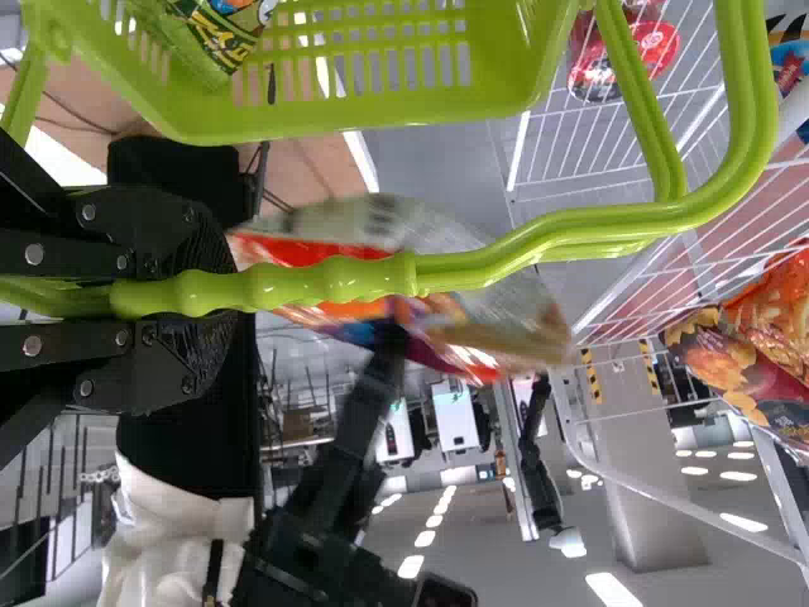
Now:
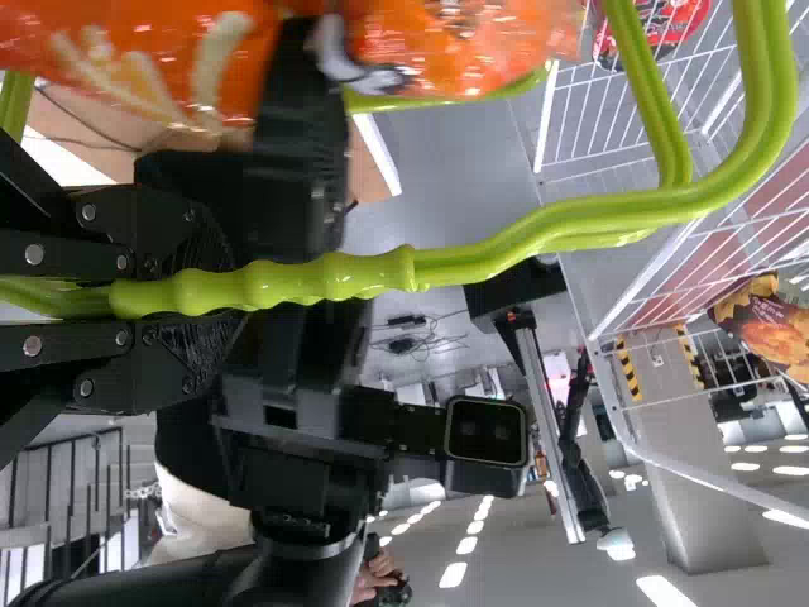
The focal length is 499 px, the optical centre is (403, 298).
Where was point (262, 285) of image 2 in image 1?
moved
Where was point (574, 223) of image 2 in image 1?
moved
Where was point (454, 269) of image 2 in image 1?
moved
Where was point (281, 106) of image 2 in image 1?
moved
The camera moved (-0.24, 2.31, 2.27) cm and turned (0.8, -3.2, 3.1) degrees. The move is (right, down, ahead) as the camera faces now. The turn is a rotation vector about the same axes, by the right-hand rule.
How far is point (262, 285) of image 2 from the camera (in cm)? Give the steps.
Match in image 1: it moved, so can't triangulate
Depth: about 13.1 cm
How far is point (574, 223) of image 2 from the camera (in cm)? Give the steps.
Match in image 1: it moved, so can't triangulate
Depth: about 14.8 cm
